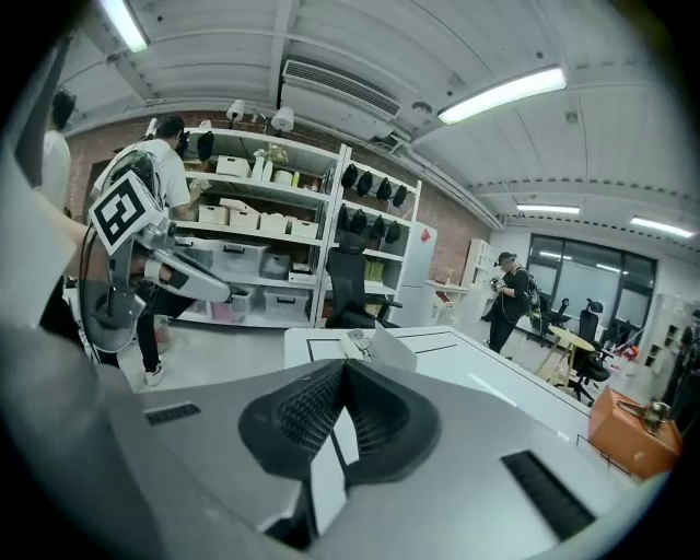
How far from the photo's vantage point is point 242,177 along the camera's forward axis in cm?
112.3

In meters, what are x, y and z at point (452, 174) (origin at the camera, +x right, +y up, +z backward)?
(2.011, 2.039, -2.624)

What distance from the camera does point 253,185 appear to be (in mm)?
1192

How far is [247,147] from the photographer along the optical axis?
1.21m

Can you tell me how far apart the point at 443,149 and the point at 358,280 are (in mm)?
2564

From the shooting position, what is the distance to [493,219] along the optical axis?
3008mm

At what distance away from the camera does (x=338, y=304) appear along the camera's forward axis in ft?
3.83

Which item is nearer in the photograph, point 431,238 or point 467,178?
point 431,238

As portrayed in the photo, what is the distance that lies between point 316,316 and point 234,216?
122.0 centimetres

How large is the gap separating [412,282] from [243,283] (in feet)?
6.64

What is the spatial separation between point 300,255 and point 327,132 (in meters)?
1.78

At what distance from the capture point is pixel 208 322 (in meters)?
1.21

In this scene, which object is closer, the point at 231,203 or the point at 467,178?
the point at 231,203

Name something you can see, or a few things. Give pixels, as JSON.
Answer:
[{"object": "case", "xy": [376, 348]}]

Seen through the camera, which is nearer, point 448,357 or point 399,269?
point 448,357

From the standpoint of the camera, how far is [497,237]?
3.60 m

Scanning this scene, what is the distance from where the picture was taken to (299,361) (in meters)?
0.28

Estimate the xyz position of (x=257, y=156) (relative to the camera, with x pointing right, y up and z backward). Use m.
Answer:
(-0.834, 1.096, -1.178)
